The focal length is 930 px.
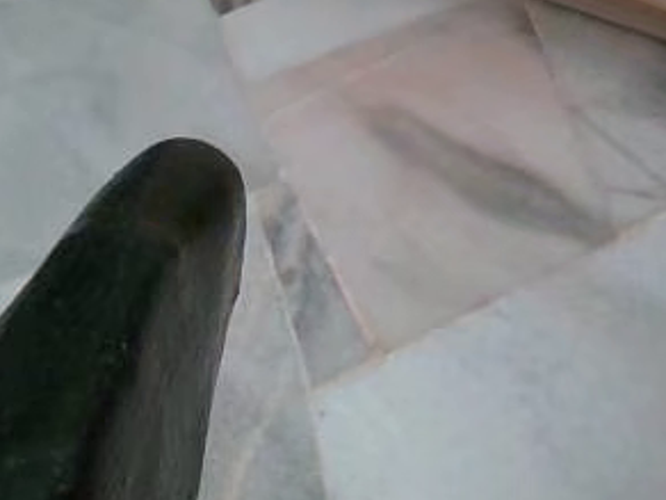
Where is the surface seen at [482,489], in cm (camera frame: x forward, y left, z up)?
(65.0, -10.4, -16.4)

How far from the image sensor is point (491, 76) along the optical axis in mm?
859

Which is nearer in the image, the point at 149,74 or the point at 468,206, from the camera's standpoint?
the point at 468,206

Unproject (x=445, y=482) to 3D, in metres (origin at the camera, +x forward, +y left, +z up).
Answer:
(0.655, -0.079, -0.160)

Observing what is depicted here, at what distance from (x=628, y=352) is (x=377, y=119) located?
0.31 metres

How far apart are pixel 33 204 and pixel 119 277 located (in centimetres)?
79.7

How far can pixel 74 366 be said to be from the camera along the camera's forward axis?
6.5 centimetres

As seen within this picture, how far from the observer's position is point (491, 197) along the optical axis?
78.3 centimetres

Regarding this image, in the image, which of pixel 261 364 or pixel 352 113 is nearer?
pixel 261 364

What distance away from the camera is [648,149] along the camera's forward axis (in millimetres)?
794

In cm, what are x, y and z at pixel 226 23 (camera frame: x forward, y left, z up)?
(93.3, 10.7, 22.9)

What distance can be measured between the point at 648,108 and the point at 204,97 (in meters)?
0.42

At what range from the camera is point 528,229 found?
0.76 m

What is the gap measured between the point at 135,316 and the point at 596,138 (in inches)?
30.87

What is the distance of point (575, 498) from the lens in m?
0.64

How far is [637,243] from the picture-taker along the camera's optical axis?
742 mm

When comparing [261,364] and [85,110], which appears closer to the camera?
[261,364]

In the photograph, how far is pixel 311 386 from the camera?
0.71 m

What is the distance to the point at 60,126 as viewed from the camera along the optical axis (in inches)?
34.58

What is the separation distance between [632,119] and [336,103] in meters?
0.27

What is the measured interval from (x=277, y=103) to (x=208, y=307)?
785 millimetres
